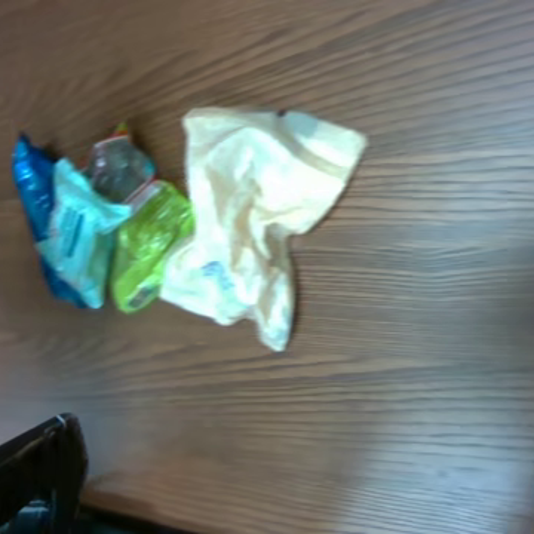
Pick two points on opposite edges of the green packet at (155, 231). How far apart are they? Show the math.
Real size ≈ 13.2 cm
Opposite edges: (116, 303), (177, 191)
Size in the image = sqrt((177 - 116)^2 + (303 - 191)^2) = 128 px
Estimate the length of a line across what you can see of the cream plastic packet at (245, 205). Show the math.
Real size ≈ 19.2 cm
Opposite edges: (203, 313), (282, 113)
Size in the image = sqrt((282 - 203)^2 + (313 - 113)^2) = 215 px
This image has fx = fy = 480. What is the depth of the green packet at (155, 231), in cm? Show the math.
Depth = focal length * real size / size in the image = 480 * 13.2 / 128 = 49.5 cm
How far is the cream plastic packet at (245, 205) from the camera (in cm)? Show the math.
Depth = focal length * real size / size in the image = 480 * 19.2 / 215 = 42.9 cm
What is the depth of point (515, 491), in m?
0.373
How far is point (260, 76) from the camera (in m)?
0.427
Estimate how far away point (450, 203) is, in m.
0.372
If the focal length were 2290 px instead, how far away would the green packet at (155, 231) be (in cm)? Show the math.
Depth = focal length * real size / size in the image = 2290 * 13.2 / 128 = 236.2 cm
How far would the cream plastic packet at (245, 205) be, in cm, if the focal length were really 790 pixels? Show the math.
Depth = focal length * real size / size in the image = 790 * 19.2 / 215 = 70.5 cm
